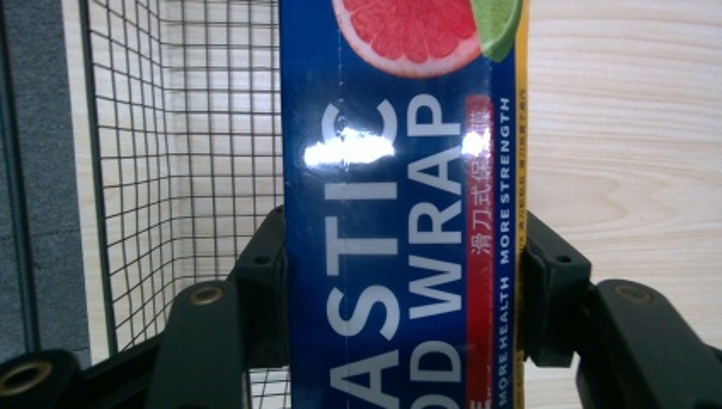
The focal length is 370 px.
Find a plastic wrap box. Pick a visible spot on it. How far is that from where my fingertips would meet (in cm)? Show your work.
Where the fingertips would meet: at (392, 229), depth ≈ 11.4 cm
Plastic wrap box: at (401, 196), depth ≈ 7.3 cm
Ahead = object depth - fingertip depth = 7.3 - 11.4 = -4.1 cm
Right of the fingertips ≈ -0.2 cm
Down from the fingertips ≈ -0.9 cm
Distance = √(ahead² + right² + down²) = √((-4.1)² + (-0.2)² + (-0.9)²) = 4.2 cm
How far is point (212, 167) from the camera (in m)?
0.23
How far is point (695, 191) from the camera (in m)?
0.27
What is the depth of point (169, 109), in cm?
22.1
